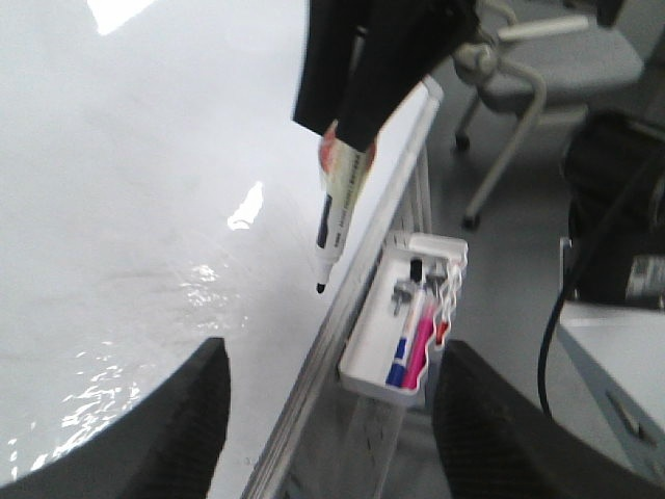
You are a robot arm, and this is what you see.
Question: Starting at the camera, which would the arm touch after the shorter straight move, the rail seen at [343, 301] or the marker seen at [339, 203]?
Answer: the marker

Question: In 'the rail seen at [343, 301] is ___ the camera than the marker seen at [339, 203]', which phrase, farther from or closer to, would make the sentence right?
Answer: farther from

